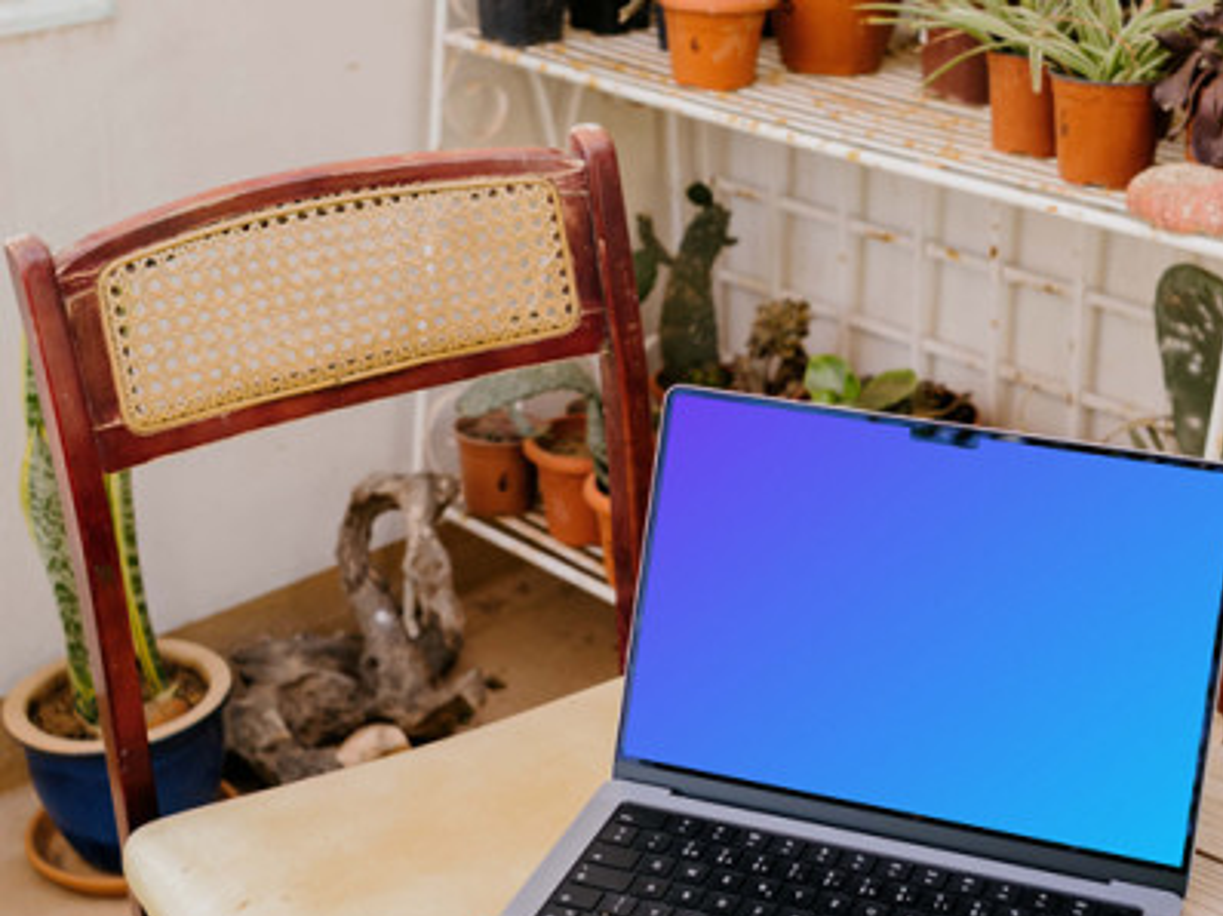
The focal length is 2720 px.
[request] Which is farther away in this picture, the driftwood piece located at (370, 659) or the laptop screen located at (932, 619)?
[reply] the driftwood piece
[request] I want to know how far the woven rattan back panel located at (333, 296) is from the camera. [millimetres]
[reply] 1779 mm
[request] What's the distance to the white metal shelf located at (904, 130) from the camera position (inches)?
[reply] 91.4 in
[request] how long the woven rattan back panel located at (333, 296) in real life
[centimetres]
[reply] 30.4 cm
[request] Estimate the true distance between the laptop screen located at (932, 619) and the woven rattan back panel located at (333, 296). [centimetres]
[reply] 48.2 cm
